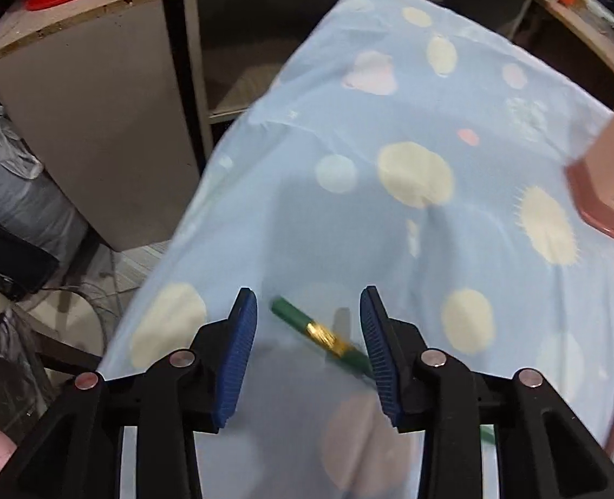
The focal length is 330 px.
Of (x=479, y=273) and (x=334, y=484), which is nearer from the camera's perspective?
(x=334, y=484)

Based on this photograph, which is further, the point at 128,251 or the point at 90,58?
the point at 128,251

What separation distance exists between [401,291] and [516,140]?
176mm

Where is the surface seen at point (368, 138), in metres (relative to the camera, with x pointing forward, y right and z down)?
(0.197, 0.038, -0.068)

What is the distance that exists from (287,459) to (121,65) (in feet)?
1.737

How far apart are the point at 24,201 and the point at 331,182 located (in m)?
0.662

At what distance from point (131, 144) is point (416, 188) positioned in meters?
0.566

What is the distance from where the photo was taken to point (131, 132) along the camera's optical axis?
525mm

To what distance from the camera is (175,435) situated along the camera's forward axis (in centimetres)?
5.6

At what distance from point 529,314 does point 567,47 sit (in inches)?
33.23

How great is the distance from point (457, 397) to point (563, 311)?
16.3 centimetres

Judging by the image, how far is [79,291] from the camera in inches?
31.98

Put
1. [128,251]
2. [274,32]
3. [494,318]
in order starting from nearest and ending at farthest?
[494,318] < [274,32] < [128,251]

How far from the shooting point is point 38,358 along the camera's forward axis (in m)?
0.369

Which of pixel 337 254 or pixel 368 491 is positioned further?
pixel 337 254

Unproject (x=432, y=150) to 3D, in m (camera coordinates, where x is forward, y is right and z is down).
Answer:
(0.201, 0.083, -0.063)

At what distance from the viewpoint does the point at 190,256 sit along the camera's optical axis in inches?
6.20

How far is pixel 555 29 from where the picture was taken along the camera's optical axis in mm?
532

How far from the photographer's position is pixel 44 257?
53.9cm

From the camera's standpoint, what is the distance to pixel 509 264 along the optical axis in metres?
0.172

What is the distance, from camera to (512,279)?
6.63 inches

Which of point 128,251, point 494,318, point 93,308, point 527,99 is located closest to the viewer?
point 494,318

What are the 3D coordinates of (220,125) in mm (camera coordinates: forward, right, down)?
(628, -177, -247)
